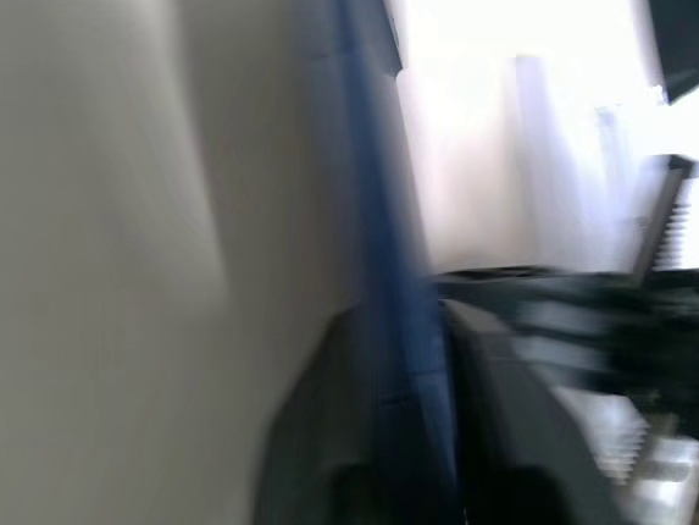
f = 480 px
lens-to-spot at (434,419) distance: 6.3 centimeters
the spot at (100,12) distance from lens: 8.8 centimeters
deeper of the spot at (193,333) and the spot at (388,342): the spot at (193,333)
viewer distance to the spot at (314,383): 6.9 centimeters
